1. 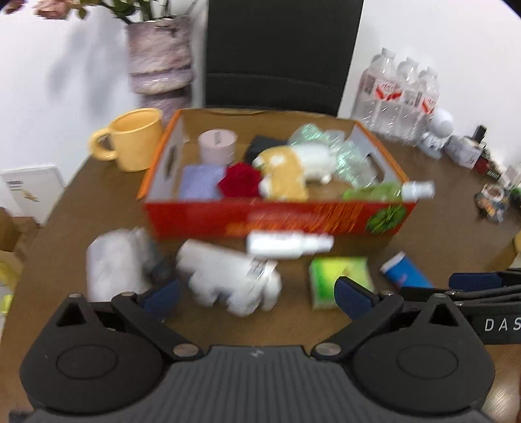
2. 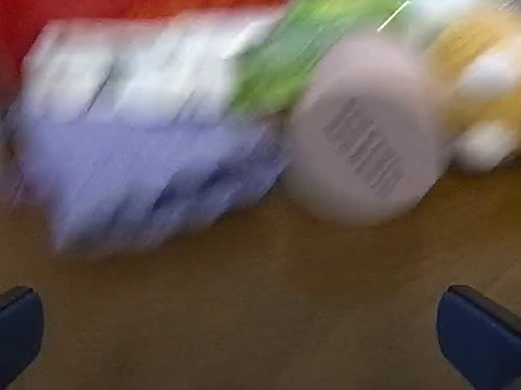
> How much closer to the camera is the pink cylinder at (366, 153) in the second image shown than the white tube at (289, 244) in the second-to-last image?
0.048 m.
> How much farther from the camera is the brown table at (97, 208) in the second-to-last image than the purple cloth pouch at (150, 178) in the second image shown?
0.090 m.
